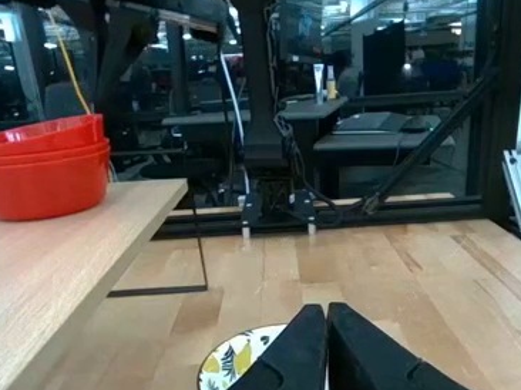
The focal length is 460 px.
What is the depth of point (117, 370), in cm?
43.0
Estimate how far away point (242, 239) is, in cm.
74.7
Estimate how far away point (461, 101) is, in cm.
73.6
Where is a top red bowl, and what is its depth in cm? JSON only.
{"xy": [69, 133], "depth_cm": 37.2}
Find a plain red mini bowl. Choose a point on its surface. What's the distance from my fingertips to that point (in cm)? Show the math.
Where the fingertips would meet: pixel (325, 325), depth: about 11.0 cm
Plain red mini bowl: pixel (49, 190), depth: about 36.7 cm
Forward = object depth - fingertip depth = 36.7 - 11.0 = 25.7 cm
Right of the fingertips: about -19.7 cm
Down from the fingertips: about -6.3 cm
Distance = sqrt(forward^2 + right^2 + down^2) = sqrt(25.7^2 + (-19.7)^2 + (-6.3)^2) = 33.0 cm
